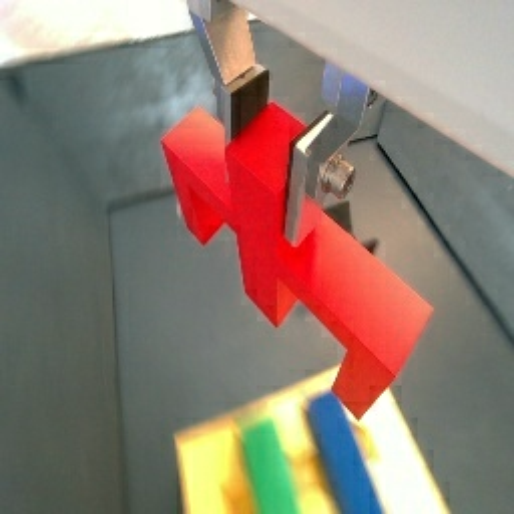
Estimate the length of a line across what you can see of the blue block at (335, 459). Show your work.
Actual size ~ 3.4 cm
Opposite edges: (323, 464), (357, 451)
Size in the image = sqrt((357 - 323)**2 + (464 - 451)**2) = 36 px
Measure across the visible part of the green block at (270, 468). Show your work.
Actual size ~ 3.7 cm
Opposite edges: (248, 475), (286, 464)
Size in the image = sqrt((286 - 248)**2 + (475 - 464)**2) = 40 px
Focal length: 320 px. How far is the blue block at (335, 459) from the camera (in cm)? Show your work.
Depth = focal length * actual size / size in the image = 320 * 3.4 / 36 = 30.2 cm
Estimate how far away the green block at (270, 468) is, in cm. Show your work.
Depth = focal length * actual size / size in the image = 320 * 3.7 / 40 = 29.6 cm
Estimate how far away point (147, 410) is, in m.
0.395
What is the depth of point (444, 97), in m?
0.059
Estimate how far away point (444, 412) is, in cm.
39.5
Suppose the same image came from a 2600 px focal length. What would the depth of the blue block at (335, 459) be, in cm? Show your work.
Depth = focal length * actual size / size in the image = 2600 * 3.4 / 36 = 245.6 cm
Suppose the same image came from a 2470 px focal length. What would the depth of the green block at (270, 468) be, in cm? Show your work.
Depth = focal length * actual size / size in the image = 2470 * 3.7 / 40 = 228.5 cm
